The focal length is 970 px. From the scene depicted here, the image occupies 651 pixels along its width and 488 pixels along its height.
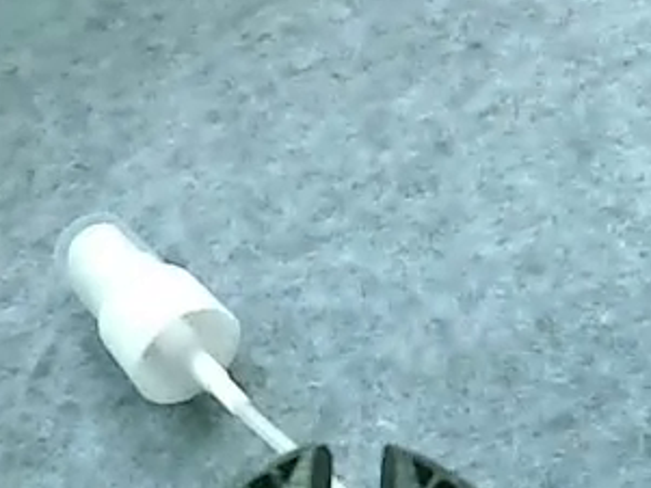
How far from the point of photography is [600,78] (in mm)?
223

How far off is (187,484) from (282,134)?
0.087 metres

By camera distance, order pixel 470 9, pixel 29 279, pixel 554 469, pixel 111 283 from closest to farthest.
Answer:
1. pixel 554 469
2. pixel 111 283
3. pixel 29 279
4. pixel 470 9

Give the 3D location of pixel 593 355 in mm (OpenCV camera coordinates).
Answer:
(52, 21, 184)

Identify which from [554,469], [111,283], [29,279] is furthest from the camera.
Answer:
[29,279]

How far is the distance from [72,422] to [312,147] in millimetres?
81

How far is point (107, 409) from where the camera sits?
201 mm

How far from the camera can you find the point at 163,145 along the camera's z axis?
23.9 cm

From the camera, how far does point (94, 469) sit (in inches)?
7.61

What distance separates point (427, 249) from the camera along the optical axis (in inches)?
8.11

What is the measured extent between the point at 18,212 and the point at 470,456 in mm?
123

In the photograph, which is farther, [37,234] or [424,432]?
[37,234]

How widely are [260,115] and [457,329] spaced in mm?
78

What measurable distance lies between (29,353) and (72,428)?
2.2cm

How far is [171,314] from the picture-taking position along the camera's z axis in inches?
7.25

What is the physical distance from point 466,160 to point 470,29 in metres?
0.042

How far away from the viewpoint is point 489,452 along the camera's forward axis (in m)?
0.177

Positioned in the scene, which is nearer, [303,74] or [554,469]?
[554,469]

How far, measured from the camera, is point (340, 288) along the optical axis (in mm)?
205

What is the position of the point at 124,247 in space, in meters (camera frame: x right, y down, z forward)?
(-0.041, 0.001, 0.205)

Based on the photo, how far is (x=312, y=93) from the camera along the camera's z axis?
0.784 feet

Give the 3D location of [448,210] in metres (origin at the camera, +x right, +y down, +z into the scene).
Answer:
(0.027, -0.007, 0.211)

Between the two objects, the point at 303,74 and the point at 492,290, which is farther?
the point at 303,74
